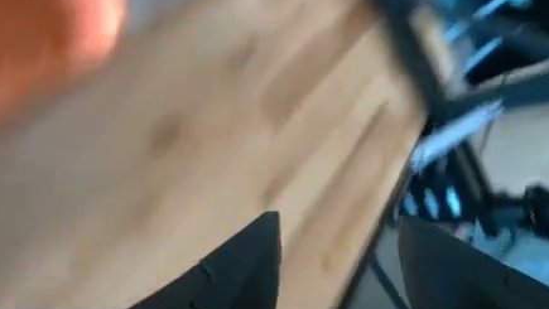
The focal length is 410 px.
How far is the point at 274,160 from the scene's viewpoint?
1.357 feet

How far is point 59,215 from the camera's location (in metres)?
0.27

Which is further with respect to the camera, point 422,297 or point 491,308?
point 422,297

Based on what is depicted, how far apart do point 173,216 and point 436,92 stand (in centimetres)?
51.1

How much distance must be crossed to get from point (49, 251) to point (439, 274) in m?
0.26

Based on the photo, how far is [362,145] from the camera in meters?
0.53

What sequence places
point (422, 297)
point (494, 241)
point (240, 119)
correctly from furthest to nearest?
point (494, 241)
point (240, 119)
point (422, 297)

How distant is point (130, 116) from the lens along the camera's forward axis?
31.8cm

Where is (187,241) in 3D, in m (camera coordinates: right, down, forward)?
(-0.069, 0.070, 0.330)

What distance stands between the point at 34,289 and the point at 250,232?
0.23 meters

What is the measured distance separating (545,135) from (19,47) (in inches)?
185.90

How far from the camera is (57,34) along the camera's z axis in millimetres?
271

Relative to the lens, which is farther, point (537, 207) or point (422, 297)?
point (537, 207)

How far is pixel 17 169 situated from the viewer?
260 mm

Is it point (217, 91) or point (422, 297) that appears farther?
point (217, 91)

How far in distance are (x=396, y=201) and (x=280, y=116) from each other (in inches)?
9.26

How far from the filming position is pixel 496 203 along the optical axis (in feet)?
2.39

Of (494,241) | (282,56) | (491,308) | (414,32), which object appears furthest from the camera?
(494,241)

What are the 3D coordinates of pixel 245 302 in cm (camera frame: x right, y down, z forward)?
(-0.5, 2.4, 6.7)

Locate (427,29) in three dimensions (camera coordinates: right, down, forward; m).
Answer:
(0.264, -0.216, 0.693)

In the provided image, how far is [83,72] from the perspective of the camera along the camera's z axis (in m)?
0.30

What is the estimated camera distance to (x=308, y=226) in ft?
1.41

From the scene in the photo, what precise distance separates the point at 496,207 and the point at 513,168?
302.3 centimetres
